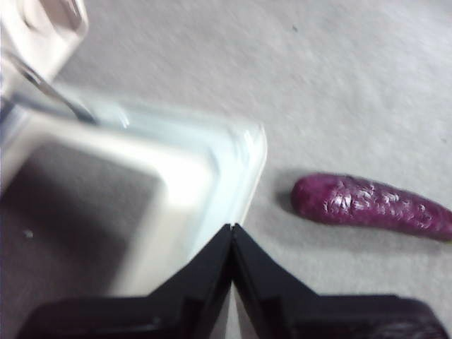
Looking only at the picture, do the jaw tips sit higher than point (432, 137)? Nope.
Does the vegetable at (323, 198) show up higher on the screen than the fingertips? Yep.
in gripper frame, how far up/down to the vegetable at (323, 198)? Down by 3.1 cm.
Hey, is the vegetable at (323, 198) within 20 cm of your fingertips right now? Yep.
